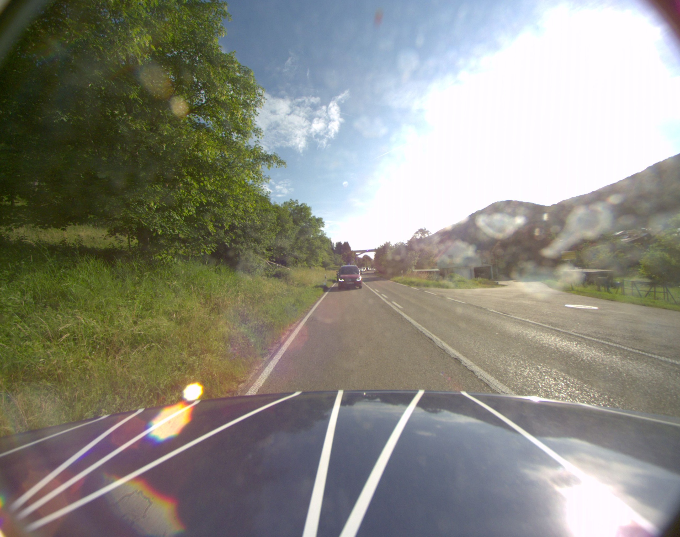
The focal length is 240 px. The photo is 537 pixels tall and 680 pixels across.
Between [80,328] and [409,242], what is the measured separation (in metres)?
36.4

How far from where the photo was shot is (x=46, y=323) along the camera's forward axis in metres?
4.17

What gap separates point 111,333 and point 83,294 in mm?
1251

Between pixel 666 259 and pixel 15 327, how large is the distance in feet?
150

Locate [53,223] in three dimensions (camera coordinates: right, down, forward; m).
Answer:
(-7.92, -1.31, 6.56)

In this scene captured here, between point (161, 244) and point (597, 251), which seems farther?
point (597, 251)

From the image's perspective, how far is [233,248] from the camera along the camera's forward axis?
12.7 meters

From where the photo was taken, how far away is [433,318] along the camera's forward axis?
23.9 feet

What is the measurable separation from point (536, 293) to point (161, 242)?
2010cm

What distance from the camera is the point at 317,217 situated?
41679 millimetres

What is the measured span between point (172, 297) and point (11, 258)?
11.0ft

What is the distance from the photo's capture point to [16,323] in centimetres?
402

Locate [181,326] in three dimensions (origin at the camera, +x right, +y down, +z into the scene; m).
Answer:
(-4.10, 1.43, 6.14)

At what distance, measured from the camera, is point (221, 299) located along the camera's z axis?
7.99m

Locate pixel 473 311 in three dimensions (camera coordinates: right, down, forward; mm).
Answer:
(4550, 1373, 8189)

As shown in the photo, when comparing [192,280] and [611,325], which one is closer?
[611,325]

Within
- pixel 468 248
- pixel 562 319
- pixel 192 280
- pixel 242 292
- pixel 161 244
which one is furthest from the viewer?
pixel 468 248

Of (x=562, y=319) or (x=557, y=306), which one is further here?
(x=557, y=306)

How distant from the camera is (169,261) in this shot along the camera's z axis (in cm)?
899

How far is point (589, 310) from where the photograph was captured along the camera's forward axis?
903cm

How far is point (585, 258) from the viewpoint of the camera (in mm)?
50806

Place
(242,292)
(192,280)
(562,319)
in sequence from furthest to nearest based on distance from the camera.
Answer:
(242,292) > (192,280) > (562,319)

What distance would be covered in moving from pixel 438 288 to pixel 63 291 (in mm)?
18461
